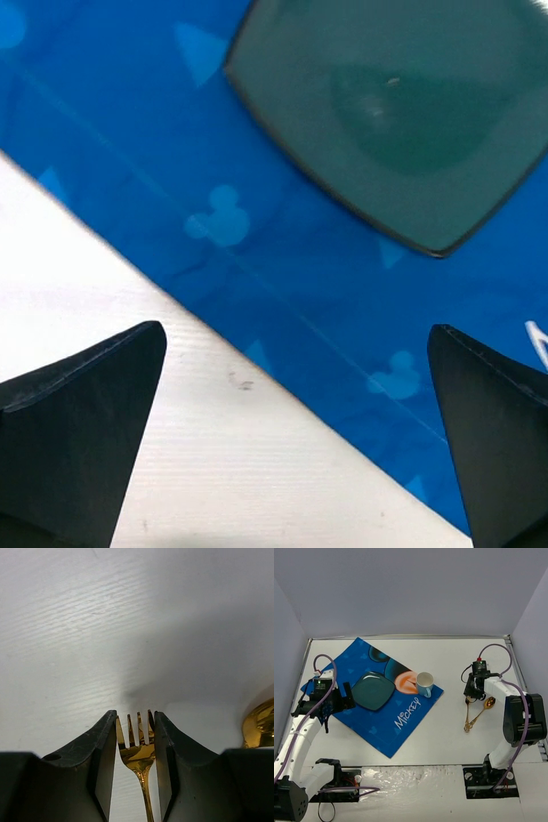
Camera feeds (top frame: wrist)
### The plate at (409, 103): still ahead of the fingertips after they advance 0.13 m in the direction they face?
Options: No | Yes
Yes

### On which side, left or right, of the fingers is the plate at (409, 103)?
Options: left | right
right

